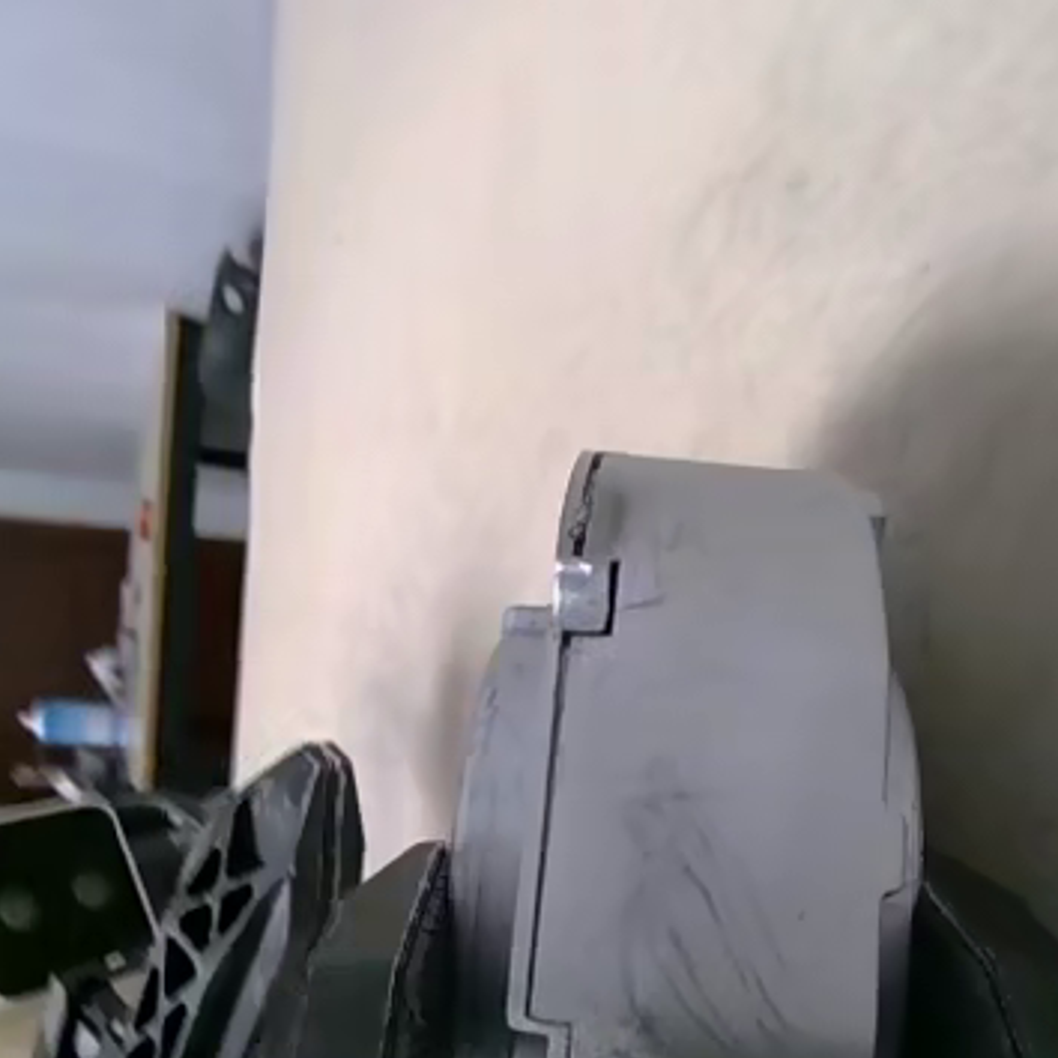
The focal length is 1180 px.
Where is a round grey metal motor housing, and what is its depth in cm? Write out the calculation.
Position in the image: (688, 826)
Opposite edges: (451, 904), (903, 952)
Size in the image = √((903 − 451)² + (952 − 904)²) = 455 px
Physical size ≈ 3.2 cm
Depth = focal length × physical size / size in the image = 1180 × 3.2 / 455 = 8.3 cm
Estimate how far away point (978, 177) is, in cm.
12.3
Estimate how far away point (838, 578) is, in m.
0.088
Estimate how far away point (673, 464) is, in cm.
10.1
